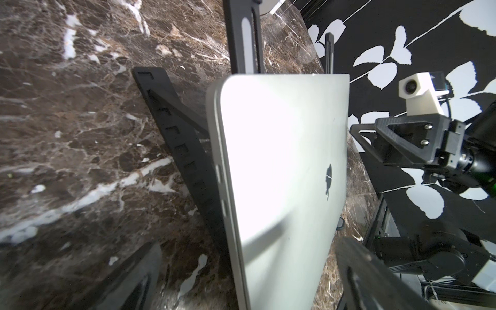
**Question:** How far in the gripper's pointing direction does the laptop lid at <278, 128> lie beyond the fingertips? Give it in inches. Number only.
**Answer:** 1.0

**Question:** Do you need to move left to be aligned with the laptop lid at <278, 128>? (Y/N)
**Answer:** N

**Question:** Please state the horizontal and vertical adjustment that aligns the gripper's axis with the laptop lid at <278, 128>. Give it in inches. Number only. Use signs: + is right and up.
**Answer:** [0.7, 2.2]

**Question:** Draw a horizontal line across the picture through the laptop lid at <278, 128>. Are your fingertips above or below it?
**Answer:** below

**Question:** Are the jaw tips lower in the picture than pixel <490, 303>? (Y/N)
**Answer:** N

